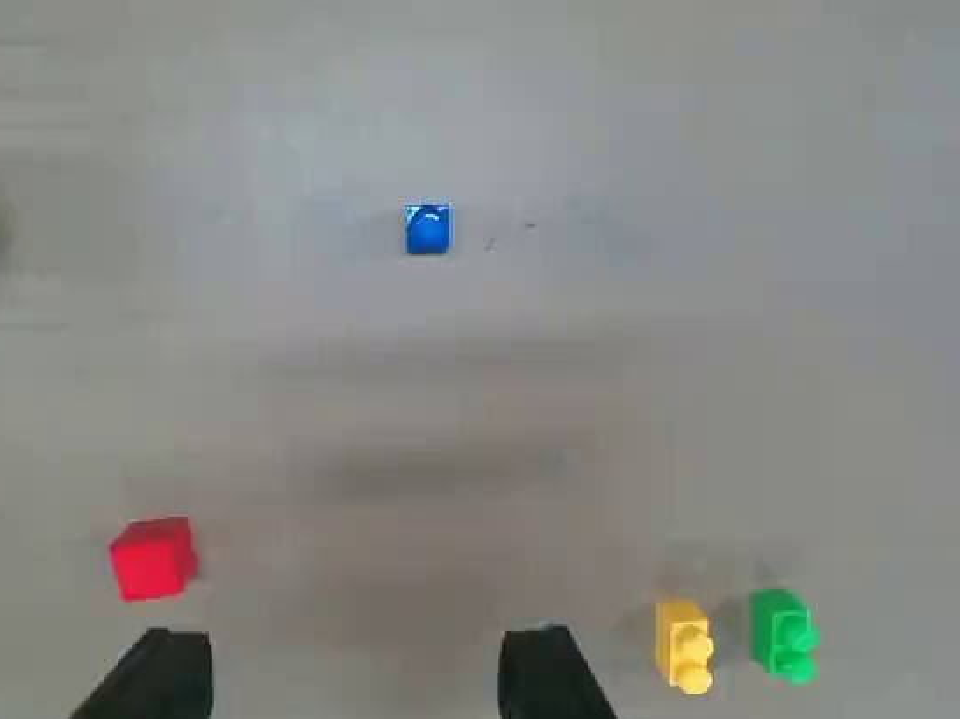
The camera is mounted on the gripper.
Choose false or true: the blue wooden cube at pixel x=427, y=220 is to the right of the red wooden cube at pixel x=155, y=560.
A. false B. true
B
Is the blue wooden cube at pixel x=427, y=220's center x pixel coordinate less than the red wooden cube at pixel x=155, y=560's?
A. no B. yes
A
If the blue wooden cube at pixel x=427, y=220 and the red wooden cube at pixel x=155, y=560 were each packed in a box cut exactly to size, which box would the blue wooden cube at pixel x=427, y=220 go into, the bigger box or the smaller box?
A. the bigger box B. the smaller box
B
